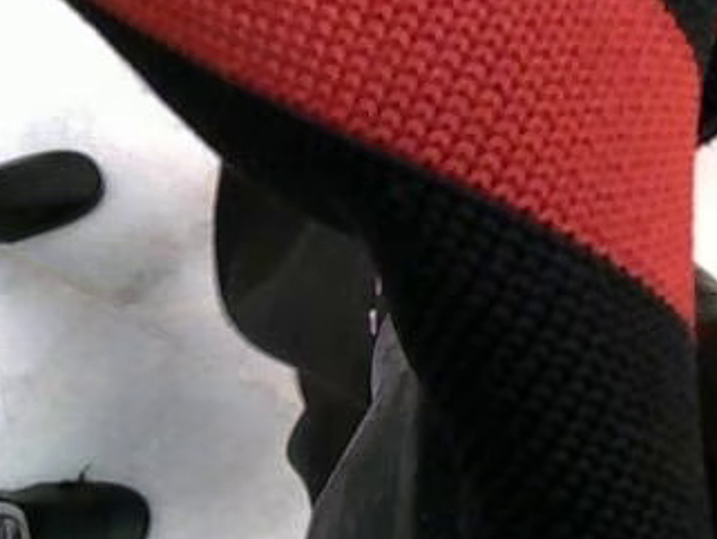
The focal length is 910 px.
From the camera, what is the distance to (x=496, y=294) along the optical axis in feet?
0.177

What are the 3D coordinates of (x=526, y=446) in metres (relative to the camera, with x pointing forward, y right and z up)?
(0.054, 0.010, -0.011)

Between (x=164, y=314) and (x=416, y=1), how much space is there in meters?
0.794

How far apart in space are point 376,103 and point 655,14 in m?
0.018

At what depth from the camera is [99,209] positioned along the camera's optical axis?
2.738 feet

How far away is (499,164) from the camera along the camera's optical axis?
0.053 m

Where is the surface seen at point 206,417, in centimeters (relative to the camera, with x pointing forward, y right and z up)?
(81.4, -12.9, -12.8)

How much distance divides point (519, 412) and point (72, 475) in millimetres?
792

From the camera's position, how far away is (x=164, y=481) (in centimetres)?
79.9

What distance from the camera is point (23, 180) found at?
31.39 inches

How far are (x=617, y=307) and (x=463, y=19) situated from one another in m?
0.020

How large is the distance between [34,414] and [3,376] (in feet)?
0.134

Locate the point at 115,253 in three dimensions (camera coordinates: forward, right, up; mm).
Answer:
(829, -210, 14)

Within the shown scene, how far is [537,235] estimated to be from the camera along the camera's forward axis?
5.4 centimetres

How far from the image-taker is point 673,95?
0.056 m

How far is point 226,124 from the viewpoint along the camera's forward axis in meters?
0.062

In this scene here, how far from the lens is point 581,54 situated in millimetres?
53
